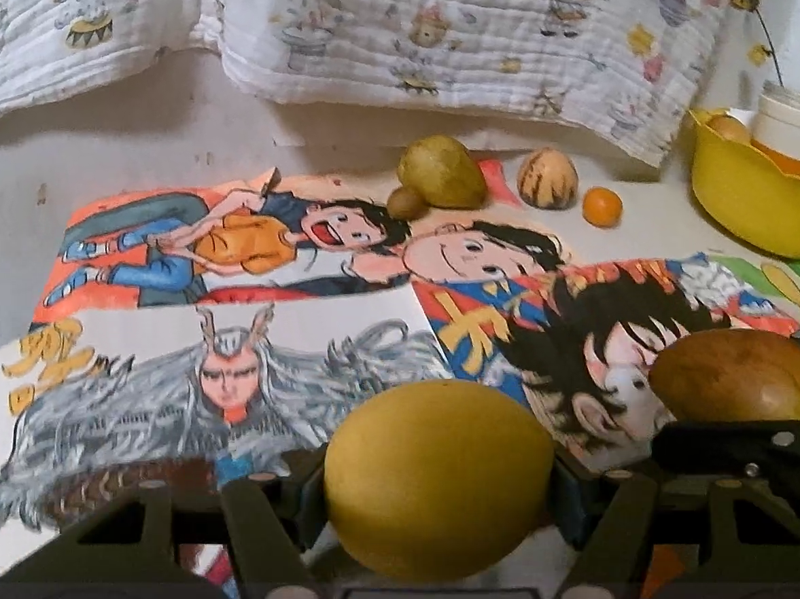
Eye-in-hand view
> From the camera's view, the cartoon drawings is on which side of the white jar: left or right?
left
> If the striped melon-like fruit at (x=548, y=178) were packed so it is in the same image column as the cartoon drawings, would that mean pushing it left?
yes
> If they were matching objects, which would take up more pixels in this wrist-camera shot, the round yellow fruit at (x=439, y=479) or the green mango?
the round yellow fruit
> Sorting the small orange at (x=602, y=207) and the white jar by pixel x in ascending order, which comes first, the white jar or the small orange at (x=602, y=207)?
the small orange
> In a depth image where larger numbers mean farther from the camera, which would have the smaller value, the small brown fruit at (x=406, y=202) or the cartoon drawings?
the cartoon drawings
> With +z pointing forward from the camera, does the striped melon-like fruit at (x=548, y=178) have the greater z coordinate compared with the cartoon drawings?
yes
